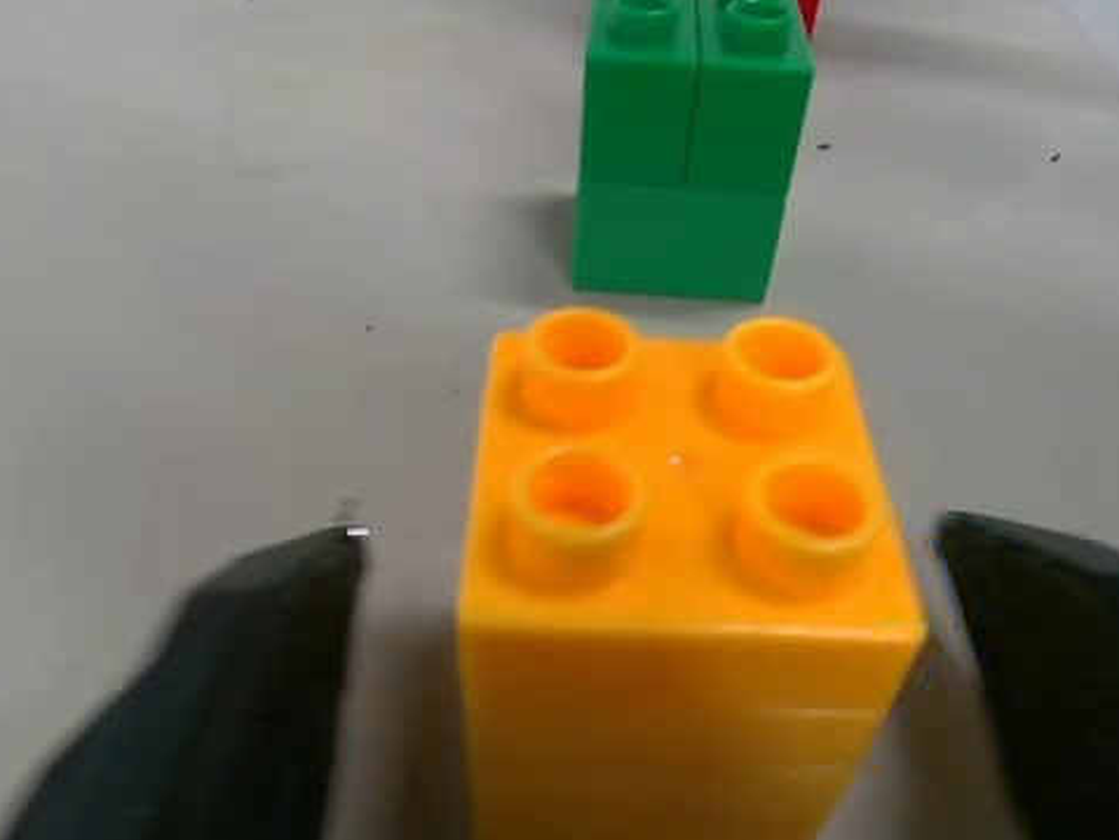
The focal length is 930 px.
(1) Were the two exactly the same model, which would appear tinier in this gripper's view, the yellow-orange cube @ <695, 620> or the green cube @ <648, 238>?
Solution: The green cube
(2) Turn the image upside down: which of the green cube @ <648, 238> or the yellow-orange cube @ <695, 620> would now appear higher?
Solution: The yellow-orange cube
